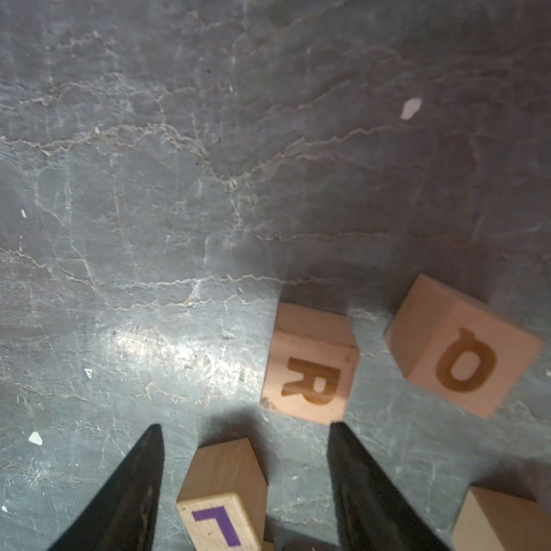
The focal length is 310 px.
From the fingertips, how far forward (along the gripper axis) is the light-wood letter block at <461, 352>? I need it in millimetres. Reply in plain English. Depth-wise, along the approach, the light-wood letter block at <461, 352> lies in front of the fingers by 15 mm.
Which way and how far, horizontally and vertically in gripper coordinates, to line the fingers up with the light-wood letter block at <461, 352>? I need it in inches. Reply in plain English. The sideways and vertical offset from the gripper's axis to the light-wood letter block at <461, 352> is 2.7 in to the right and 0.9 in up.
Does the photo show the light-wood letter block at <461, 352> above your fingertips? Yes.
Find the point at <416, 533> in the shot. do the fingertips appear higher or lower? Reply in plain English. In the shot, the fingertips appear higher than the point at <416, 533>.
